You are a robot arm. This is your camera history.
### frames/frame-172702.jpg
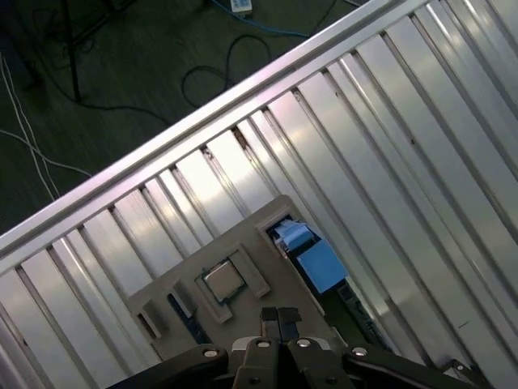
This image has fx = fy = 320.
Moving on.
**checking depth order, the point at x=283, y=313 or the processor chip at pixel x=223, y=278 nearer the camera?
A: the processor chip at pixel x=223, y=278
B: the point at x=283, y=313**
B

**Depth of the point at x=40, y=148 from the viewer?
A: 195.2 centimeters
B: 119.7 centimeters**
B

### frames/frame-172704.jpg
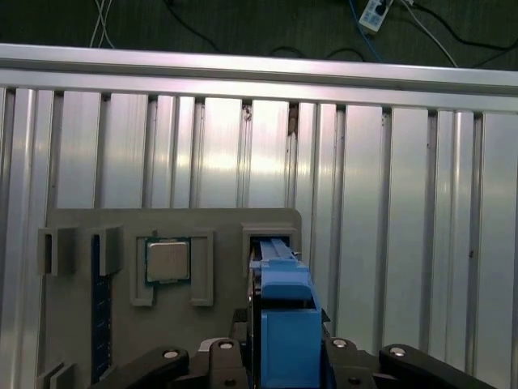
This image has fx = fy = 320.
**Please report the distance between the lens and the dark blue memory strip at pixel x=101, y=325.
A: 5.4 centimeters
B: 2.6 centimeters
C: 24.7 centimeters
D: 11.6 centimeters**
C

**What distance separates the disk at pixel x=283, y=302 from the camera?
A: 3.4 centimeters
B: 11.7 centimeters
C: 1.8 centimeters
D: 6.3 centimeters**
B

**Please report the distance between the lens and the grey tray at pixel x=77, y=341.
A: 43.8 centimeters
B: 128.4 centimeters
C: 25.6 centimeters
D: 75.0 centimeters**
C

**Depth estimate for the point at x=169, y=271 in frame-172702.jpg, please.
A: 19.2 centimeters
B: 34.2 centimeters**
B

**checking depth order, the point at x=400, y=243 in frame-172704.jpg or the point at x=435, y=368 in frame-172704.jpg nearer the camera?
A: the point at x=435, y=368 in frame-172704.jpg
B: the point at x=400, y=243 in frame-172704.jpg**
A

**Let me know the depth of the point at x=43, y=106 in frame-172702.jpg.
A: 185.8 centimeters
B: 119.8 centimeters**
B

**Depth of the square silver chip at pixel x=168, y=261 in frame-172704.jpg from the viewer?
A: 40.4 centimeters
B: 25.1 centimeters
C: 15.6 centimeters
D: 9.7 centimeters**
B

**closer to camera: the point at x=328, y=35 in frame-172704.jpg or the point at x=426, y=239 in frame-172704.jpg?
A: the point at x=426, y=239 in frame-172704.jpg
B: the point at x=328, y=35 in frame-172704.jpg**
A

